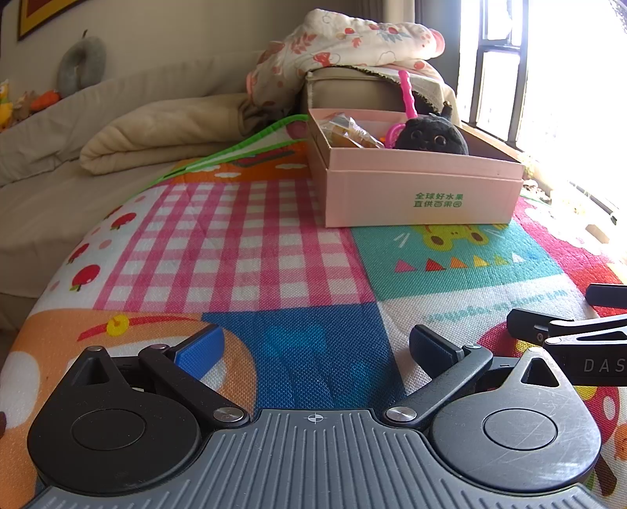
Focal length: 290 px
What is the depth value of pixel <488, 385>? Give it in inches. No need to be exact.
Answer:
3 inches
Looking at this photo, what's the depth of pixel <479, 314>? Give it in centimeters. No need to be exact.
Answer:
17 centimeters
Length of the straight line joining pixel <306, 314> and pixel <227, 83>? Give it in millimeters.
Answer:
975 millimeters
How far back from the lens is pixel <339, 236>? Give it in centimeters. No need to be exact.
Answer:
24 centimeters
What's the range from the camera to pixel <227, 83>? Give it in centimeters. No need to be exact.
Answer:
85 centimeters
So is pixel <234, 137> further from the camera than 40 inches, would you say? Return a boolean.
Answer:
false
